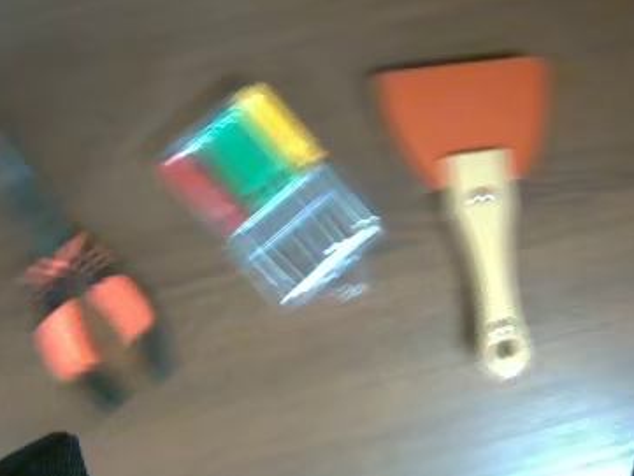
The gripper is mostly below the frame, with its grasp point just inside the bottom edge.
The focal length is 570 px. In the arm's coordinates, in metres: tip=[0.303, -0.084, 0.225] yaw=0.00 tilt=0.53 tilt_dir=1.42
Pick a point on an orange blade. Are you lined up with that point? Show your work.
Orange blade: pixel (457, 106)
Going straight down, the gripper lands at: (323, 352)
Offset right in the image ≈ 0.076 m
Offset up in the image ≈ 0.142 m
Image right, in the arm's axes = (cos(yaw), sin(yaw)) = (cos(0.00), sin(0.00)) = (1.000, 0.000)
Image up, in the arm's axes = (-sin(yaw), cos(yaw)) = (0.000, 1.000)
Move = offset right * image right + offset up * image up = 0.076 * (1.000, 0.000) + 0.142 * (0.000, 1.000) = (0.076, 0.142) m
Target = tip + move = (0.303, -0.084) + (0.076, 0.142) = (0.379, 0.058) m
Length of the move = sqrt(0.076^2 + 0.142^2) = 0.161 m
Lined up (within 0.02 m)? 0.161 >= 0.02, so no
